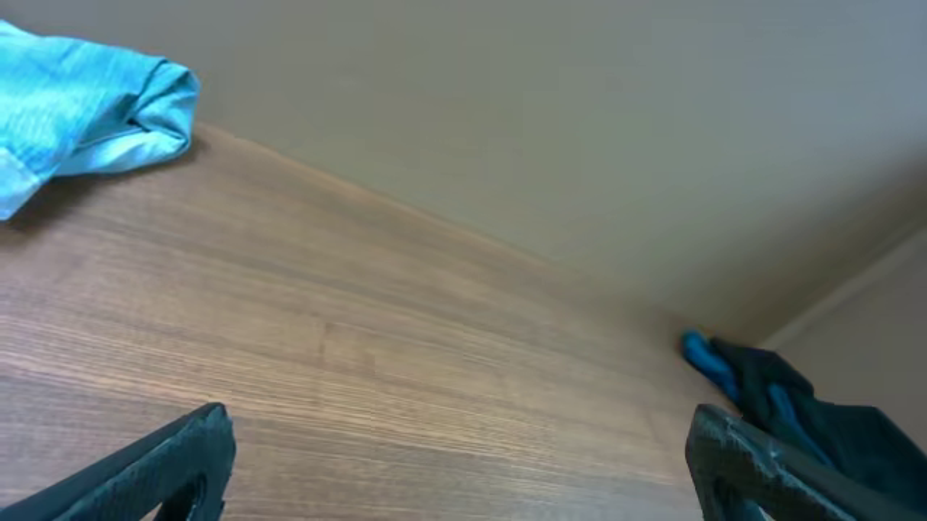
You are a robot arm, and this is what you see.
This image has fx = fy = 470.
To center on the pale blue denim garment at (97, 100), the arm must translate left.
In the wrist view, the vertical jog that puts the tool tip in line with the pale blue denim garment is 2.6 centimetres up.
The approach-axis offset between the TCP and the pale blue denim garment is 30.5 centimetres.
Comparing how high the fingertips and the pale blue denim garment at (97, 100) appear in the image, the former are lower.
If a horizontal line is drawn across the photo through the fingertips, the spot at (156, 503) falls below it.
